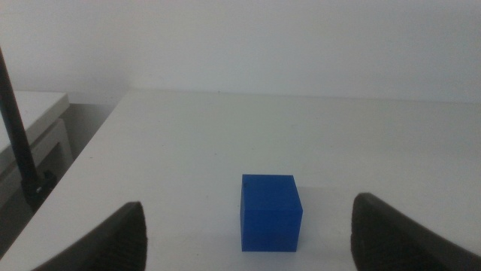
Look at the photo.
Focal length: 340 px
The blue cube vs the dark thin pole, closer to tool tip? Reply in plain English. Looking at the blue cube and the dark thin pole, the one closer to the robot's fingers is the blue cube.
